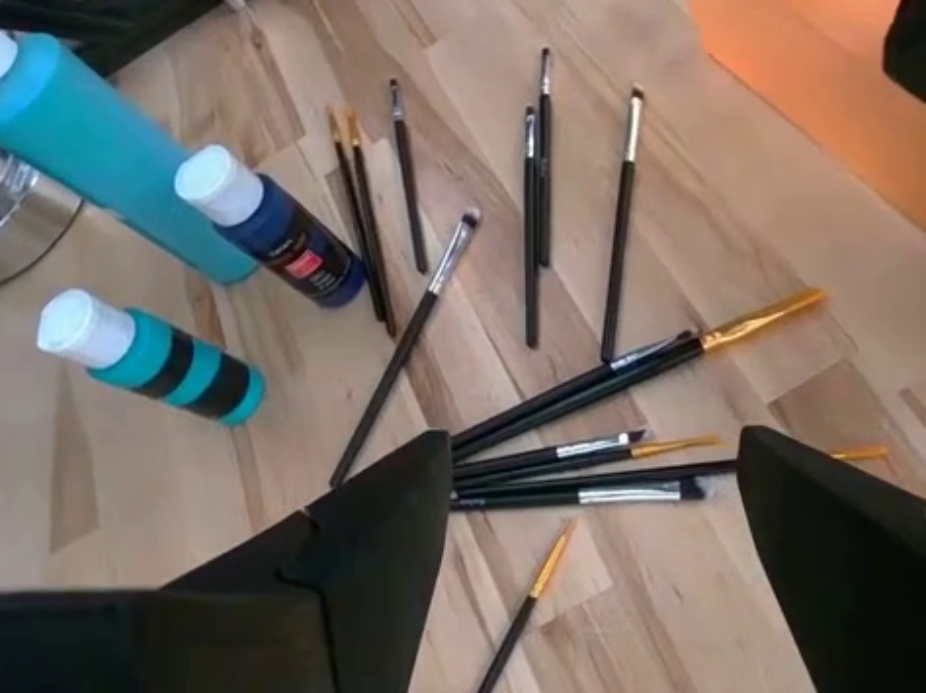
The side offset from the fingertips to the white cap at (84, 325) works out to 0.19m left.
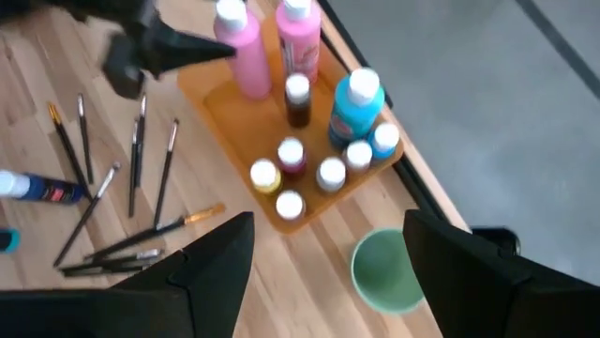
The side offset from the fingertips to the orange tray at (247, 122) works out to 0.10m left.
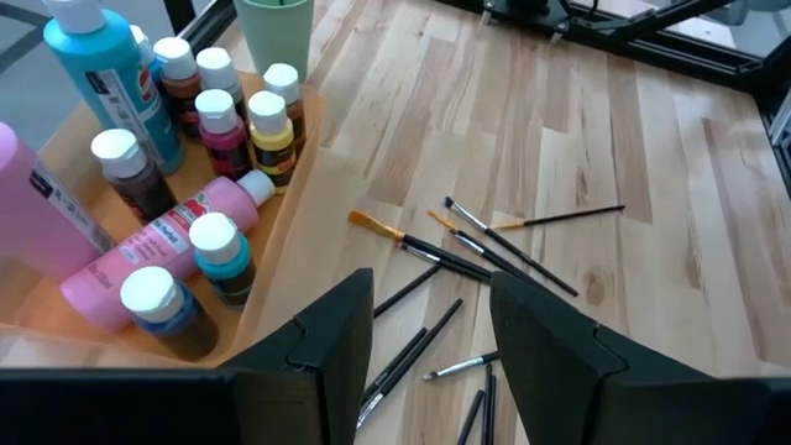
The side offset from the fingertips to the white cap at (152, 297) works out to 0.14m left.
